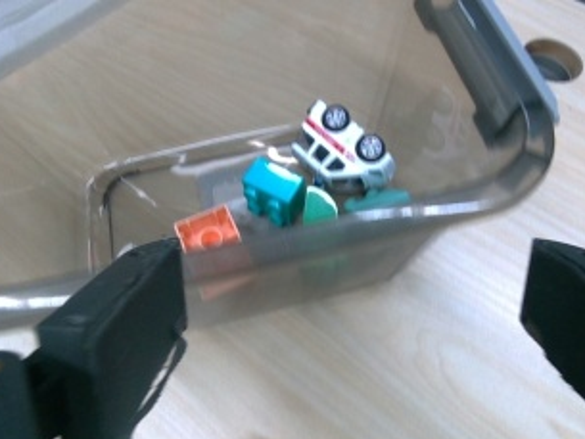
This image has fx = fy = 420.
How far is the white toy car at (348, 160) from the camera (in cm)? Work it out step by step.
True size ≈ 6.0 cm
Endpoints: (303, 122), (380, 186)
Size in pixels = √((380 - 303)² + (186 - 122)²) = 100 px
Depth = focal length × true size / size in pixels = 420 × 6.0 / 100 = 25.2 cm
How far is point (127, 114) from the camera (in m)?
0.305
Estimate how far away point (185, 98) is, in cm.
31.2
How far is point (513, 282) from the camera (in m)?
0.258
